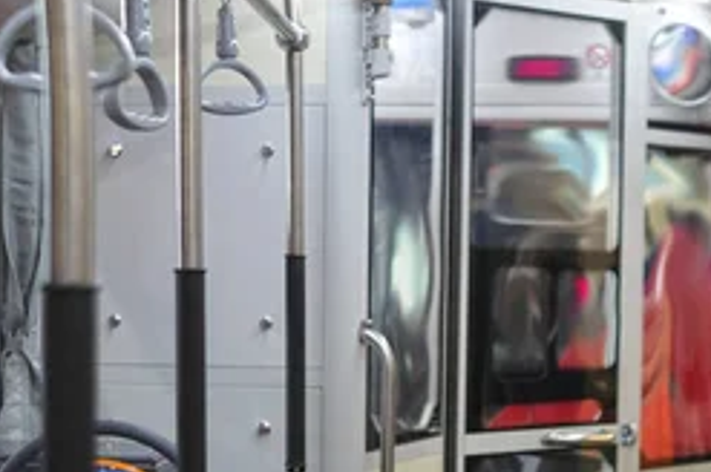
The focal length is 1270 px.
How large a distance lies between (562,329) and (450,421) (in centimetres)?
61

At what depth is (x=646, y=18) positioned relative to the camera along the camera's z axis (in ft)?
16.5

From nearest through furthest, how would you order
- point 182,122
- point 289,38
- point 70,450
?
point 70,450, point 182,122, point 289,38

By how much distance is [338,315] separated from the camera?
3909 millimetres

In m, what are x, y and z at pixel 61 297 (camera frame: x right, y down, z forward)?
(-0.24, 0.05, 1.02)

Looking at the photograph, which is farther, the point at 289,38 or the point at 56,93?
the point at 289,38

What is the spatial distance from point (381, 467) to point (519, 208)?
1.32 meters

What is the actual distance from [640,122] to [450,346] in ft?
3.95

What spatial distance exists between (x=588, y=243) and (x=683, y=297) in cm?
67

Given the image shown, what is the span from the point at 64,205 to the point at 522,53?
157 inches

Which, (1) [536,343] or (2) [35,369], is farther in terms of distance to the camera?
(1) [536,343]

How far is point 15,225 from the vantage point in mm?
4094

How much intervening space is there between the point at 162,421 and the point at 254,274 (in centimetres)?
56

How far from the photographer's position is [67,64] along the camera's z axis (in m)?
1.04

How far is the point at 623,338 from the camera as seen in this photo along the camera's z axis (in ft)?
16.1

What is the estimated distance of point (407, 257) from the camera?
14.8 feet

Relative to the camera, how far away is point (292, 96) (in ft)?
10.7

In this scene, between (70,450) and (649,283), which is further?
(649,283)

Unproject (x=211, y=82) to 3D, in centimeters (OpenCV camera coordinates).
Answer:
(-46, -49, 409)

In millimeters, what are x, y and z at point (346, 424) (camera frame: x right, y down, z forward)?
(-27, 588, 3920)

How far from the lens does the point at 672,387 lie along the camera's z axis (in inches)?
208

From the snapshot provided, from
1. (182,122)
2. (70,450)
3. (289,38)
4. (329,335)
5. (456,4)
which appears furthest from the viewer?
(456,4)

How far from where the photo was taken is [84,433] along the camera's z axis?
1025 millimetres
